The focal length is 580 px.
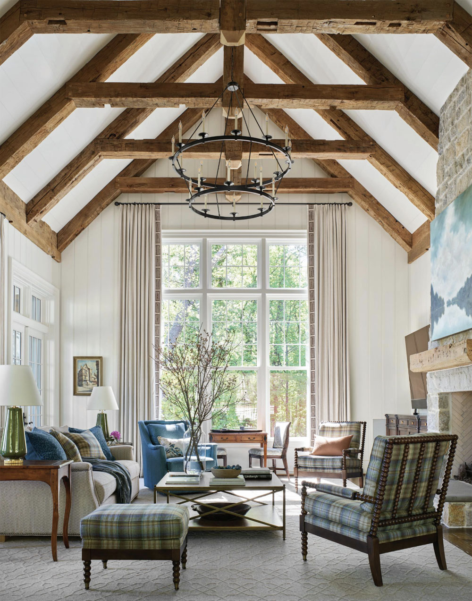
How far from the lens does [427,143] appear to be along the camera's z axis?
242 inches

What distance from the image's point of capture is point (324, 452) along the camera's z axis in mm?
6922

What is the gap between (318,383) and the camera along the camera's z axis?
8359 millimetres

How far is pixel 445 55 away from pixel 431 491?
11.8ft

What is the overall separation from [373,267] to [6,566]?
6.34 meters

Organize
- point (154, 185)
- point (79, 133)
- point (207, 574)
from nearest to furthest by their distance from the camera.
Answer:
point (207, 574) → point (79, 133) → point (154, 185)

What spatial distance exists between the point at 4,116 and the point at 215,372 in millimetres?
3128

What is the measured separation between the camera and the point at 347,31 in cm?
475

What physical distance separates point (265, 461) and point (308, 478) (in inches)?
22.9

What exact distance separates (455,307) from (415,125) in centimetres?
198

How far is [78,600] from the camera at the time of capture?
3273mm

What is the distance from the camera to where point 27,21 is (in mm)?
4535

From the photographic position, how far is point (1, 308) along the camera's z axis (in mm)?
6102

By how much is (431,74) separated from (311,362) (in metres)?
4.33

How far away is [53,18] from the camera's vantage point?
454 cm

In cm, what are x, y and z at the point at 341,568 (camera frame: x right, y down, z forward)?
(71, 180, 393)

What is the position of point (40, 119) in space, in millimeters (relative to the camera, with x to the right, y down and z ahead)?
(-1910, -1769, 5707)

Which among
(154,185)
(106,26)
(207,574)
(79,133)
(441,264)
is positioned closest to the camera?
(207,574)

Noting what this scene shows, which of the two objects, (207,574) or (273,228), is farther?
(273,228)

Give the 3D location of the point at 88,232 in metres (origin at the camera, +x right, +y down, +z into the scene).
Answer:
(-2.19, -1.01, 8.64)

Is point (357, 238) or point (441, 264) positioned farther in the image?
point (357, 238)

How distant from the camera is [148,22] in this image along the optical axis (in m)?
4.54

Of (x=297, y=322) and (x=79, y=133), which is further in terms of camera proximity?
(x=297, y=322)
